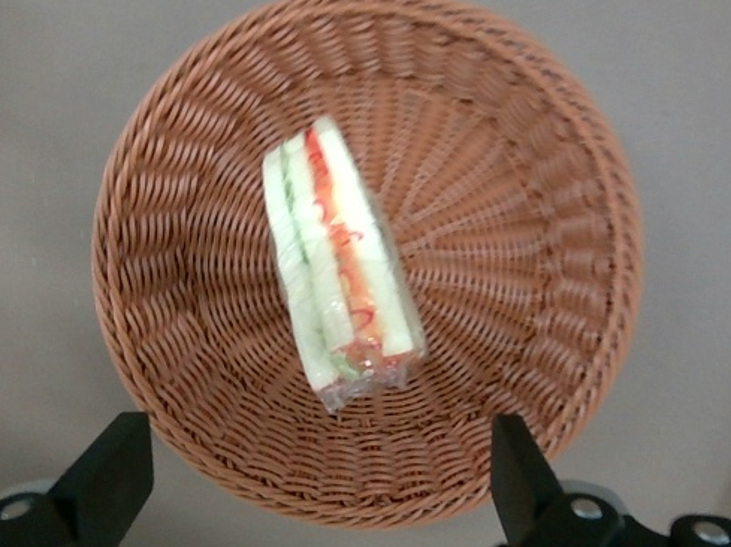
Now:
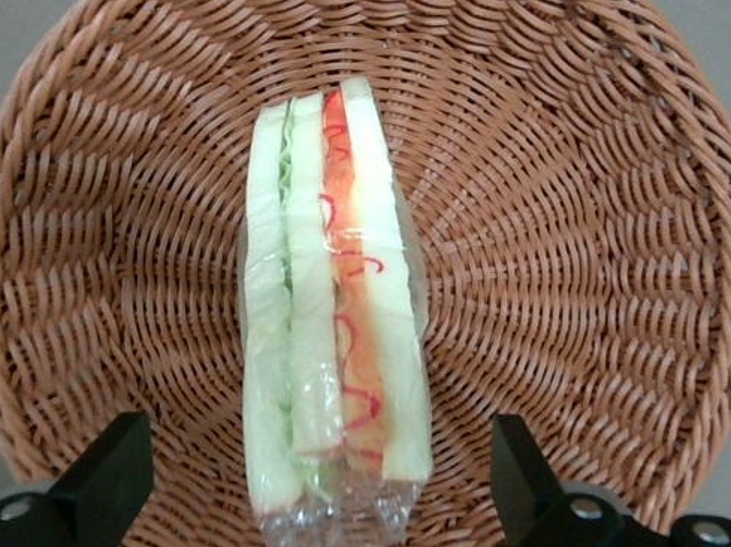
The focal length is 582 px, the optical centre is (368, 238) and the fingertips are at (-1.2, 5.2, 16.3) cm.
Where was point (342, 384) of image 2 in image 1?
[349, 309]
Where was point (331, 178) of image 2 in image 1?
[319, 188]
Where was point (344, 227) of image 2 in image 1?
[333, 217]
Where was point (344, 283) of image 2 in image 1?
[339, 251]
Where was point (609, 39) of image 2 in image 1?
[484, 49]
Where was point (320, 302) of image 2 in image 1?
[326, 264]
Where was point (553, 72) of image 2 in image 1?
[461, 76]
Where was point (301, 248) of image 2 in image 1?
[309, 237]
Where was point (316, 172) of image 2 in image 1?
[309, 187]
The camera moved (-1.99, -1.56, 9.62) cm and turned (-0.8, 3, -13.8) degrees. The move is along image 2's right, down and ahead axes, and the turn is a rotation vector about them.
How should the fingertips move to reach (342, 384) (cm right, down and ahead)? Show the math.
In image 1: (349, 309)
Lens distortion: small
With the camera's turn undone = (349, 309) rotated by (0.8, -3, 13.8) degrees = (303, 291)
Disparity in y = 291 - 384 = -93 px
Pixels from centre = 291 - 238 = 53 px
Depth = (focal length · move down - pixels from centre · move ahead) / disparity = (582 · (-1.56) - 53 · 9.62) / (-93) = (-907.92 - 509.86) / (-93) = -1417.78 / (-93) = 15.2 cm
Right of the camera = (x - centre x) · depth / focal length = (342 - 368) · 15.2 / 582 = -0.7 cm
Down from the camera = (y - centre y) · depth / focal length = (384 - 238) · 15.2 / 582 = 3.8 cm
Offset = (right, down, depth) - fingertips = (-0.7, 3.8, 15.2) - (-1.2, 5.2, 16.3) = (0.5, -1.4, -1.1) cm
Is that point where the fingertips would close? maybe
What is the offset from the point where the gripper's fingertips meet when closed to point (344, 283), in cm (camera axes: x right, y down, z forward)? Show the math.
In image 1: (339, 251)
Lens distortion: small
With the camera's turn undone = (339, 251) rotated by (0.8, -3, 13.8) degrees = (307, 232)
Disparity in y = 232 - 283 = -51 px
Pixels from centre = 232 - 238 = -6 px
Depth = (focal length · move down - pixels from centre · move ahead) / disparity = (582 · (-1.56) - (-6) · 9.62) / (-51) = (-907.92 - (-57.72)) / (-51) = -850.2 / (-51) = 16.7 cm
Right of the camera = (x - centre x) · depth / focal length = (344 - 368) · 16.7 / 582 = -0.7 cm
Down from the camera = (y - centre y) · depth / focal length = (283 - 238) · 16.7 / 582 = 1.3 cm
Offset = (right, down, depth) - fingertips = (-0.7, 1.3, 16.7) - (-1.2, 5.2, 16.3) = (0.5, -3.9, 0.4) cm
Is that point where the fingertips would close? no
